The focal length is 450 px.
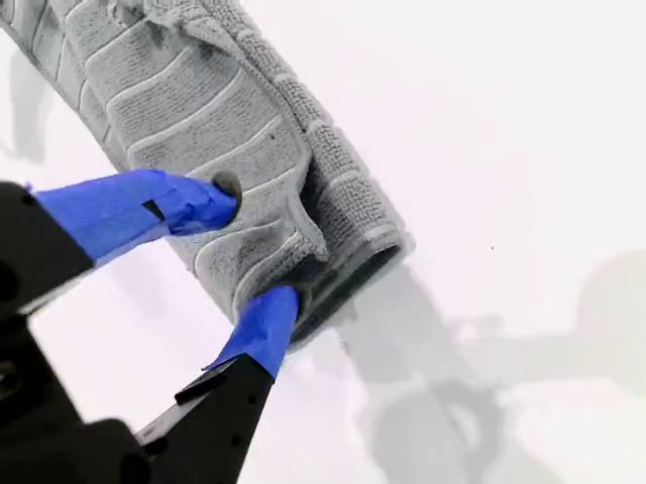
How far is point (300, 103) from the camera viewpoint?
16.0cm

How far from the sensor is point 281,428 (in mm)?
241

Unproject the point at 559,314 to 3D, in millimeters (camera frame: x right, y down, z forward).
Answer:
(84, 26, 164)

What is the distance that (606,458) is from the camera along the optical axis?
0.546 ft

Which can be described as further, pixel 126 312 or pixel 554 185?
pixel 126 312

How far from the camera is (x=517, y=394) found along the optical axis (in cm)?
17.8

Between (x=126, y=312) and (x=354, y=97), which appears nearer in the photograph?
(x=354, y=97)

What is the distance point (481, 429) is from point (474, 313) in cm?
5.0

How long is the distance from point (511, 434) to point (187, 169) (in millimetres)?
164

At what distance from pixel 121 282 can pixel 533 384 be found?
0.238 meters

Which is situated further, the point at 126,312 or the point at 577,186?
the point at 126,312

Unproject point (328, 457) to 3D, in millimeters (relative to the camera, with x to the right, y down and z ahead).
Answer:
(1, 107, 228)

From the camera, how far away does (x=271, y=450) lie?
24.7 centimetres

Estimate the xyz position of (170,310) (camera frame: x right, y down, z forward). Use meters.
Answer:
(-0.093, 0.041, 0.271)

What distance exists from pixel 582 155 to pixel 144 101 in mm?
159

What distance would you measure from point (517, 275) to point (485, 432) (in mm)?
68

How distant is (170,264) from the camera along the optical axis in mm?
264

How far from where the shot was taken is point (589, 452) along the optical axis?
0.554 ft

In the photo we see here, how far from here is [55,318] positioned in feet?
1.078

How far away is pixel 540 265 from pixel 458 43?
0.274ft

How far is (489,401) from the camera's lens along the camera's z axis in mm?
184
